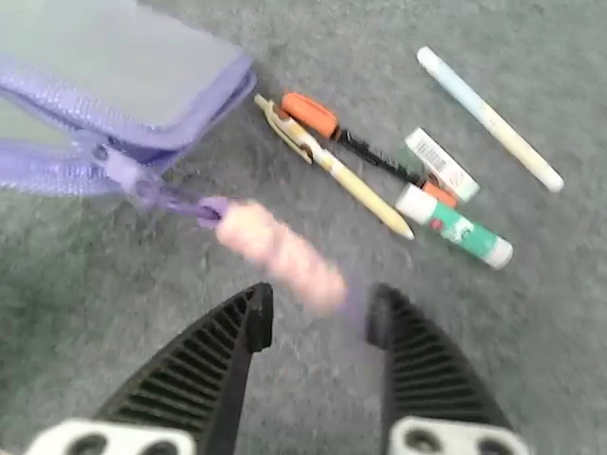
> After swapping the white eraser located at (439, 163) with the orange pen located at (327, 125), is the orange pen located at (327, 125) on the left or right side of the white eraser located at (439, 163), as seen by the camera?
right
> With pixel columns counted from the left edge, is the white eraser located at (439, 163)'s column minus the centre column negative or positive?
positive
> If a cloth is pulled across the picture starting from the right edge, which gets covered first: the pale marker located at (488, 119) or the orange pen located at (327, 125)?
the pale marker
> To approach the green glue stick located at (455, 227) from the side facing the yellow pen located at (345, 185), do I come in from the right or left, in the camera view?
left
> If you flipped this picture across its horizontal axis, on which side of the yellow pen located at (345, 185) would the pale marker located at (488, 119) be: right or left?
right
